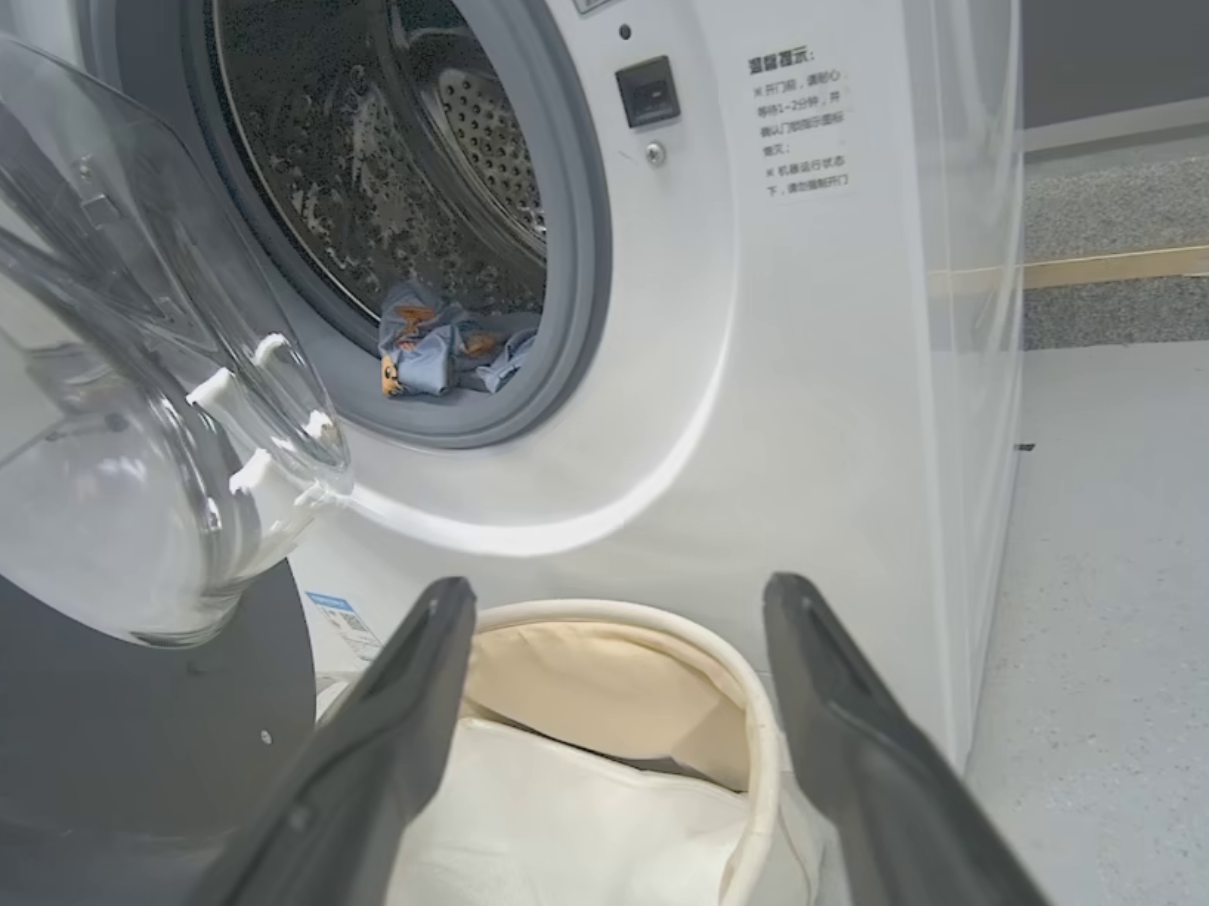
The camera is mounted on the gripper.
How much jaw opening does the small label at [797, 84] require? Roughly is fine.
3 cm
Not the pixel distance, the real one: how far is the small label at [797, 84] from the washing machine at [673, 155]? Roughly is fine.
6 cm
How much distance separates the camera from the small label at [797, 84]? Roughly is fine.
24 cm
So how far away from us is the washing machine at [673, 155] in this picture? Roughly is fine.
30 cm
